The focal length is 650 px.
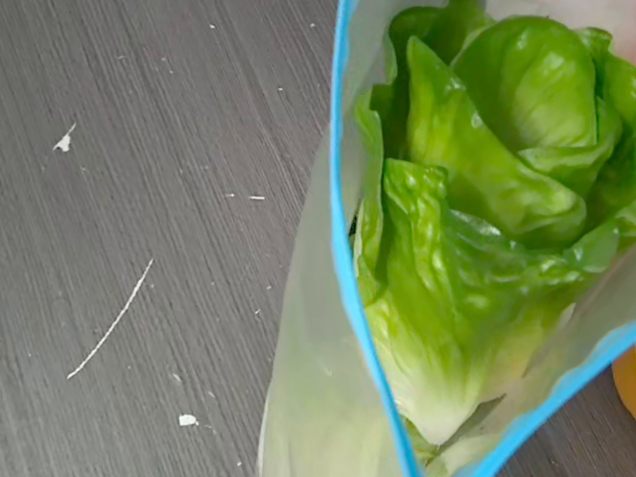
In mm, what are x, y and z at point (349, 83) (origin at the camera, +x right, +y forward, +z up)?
(6, 111, 25)

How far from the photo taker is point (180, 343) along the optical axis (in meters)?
0.424

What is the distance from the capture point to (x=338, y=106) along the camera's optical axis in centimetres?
10.9

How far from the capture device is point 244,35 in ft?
1.604

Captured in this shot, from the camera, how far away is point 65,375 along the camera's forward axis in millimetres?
419

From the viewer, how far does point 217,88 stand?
476mm

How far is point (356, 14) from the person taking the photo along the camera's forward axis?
0.355 feet

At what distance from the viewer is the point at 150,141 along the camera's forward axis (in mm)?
464

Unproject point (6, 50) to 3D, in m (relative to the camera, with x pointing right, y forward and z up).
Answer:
(-0.203, 0.483, 0.120)

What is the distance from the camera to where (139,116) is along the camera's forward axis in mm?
469

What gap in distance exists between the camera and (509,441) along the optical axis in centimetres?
7.6
